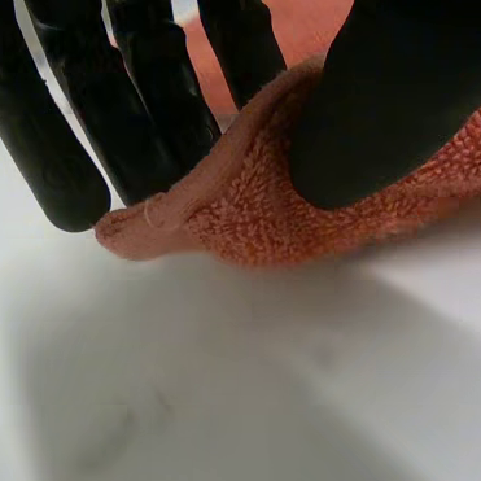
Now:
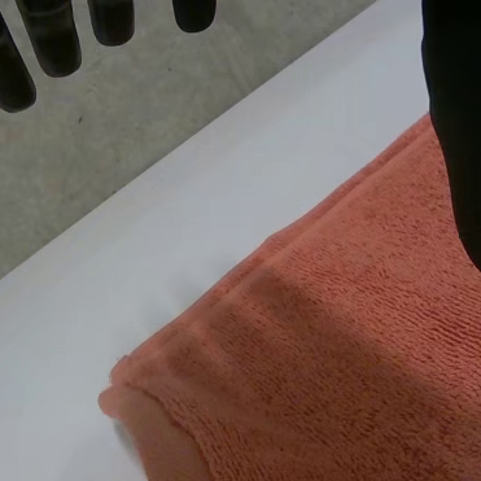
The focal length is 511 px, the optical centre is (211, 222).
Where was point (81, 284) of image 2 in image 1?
out of view
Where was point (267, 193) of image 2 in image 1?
hidden
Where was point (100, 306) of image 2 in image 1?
out of view
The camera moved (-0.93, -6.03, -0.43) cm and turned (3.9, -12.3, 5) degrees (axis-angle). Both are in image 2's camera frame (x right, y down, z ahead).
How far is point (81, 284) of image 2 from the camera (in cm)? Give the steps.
In image 1: out of view, so can't triangulate
Depth ≈ 45.3 cm
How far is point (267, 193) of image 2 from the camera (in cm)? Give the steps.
In image 1: hidden, so can't triangulate
Depth ≈ 38.3 cm
